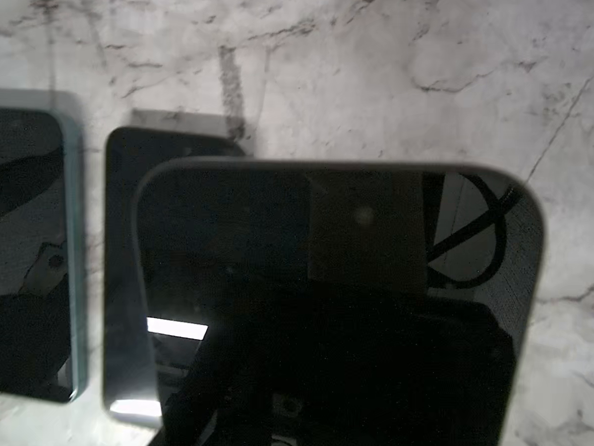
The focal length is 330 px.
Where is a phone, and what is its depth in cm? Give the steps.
Position in the image: (13, 161)
Edge pixels: (8, 108), (34, 397)
Span in the image = √((34 - 8)² + (397 - 108)²) = 290 px
Real span ≈ 14.4 cm
Distance from the camera = focal length · real span / span in the image = 330 · 14.4 / 290 = 16.4 cm
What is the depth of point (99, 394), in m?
0.189
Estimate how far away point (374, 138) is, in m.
0.153
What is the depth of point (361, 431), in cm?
6.6
